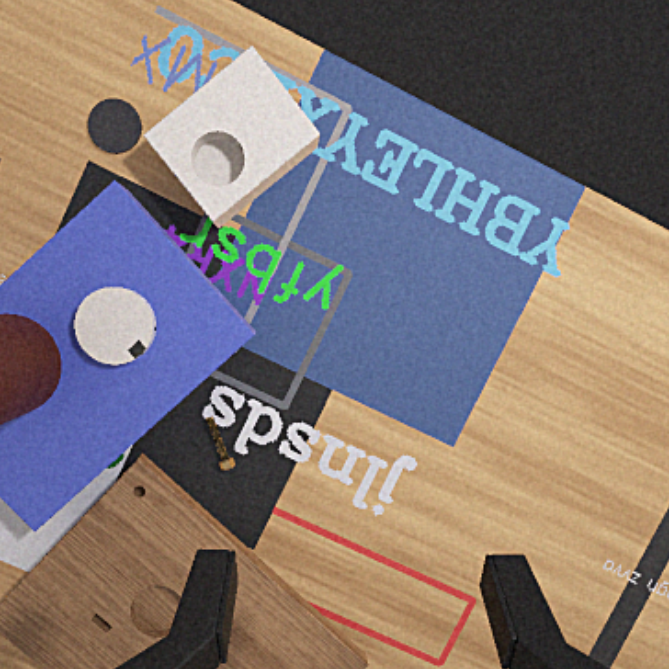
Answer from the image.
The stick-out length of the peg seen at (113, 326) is 0.007 m.
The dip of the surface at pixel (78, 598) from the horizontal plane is 0 degrees.
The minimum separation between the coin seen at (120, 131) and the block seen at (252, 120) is 0.008 m.
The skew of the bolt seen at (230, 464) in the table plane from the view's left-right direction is 70 degrees.
